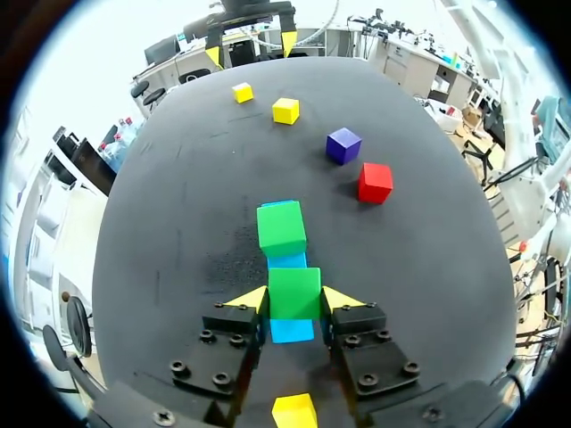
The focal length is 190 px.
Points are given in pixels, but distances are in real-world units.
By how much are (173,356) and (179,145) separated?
12.43 inches

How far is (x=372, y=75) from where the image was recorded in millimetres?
372

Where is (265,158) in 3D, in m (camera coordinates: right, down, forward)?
(-0.037, -0.078, 0.234)

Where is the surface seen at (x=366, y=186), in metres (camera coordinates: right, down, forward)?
(0.072, -0.031, 0.177)

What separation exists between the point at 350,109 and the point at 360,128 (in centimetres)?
6.1

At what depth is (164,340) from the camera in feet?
0.443

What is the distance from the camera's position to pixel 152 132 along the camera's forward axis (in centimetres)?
31.0

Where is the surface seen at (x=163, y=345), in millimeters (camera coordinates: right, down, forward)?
(-143, 139, 132)

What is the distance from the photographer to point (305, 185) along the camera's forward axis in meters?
0.211

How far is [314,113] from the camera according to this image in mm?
278

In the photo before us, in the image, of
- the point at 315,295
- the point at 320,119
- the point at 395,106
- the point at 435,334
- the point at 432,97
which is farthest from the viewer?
the point at 432,97

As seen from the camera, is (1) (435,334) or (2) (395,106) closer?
(1) (435,334)

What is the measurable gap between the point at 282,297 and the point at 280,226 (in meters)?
0.047

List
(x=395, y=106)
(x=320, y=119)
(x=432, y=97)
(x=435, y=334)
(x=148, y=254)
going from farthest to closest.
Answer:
(x=432, y=97) → (x=395, y=106) → (x=320, y=119) → (x=148, y=254) → (x=435, y=334)

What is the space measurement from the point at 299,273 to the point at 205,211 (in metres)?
0.150

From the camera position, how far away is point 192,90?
15.34 inches

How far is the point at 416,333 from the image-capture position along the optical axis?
0.130 metres

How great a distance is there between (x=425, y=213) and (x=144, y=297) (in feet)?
1.162

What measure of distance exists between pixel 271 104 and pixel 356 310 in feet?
1.120

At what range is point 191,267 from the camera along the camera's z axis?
0.570 ft

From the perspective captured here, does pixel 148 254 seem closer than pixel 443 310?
No

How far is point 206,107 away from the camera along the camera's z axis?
12.62 inches

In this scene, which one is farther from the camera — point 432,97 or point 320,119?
point 432,97
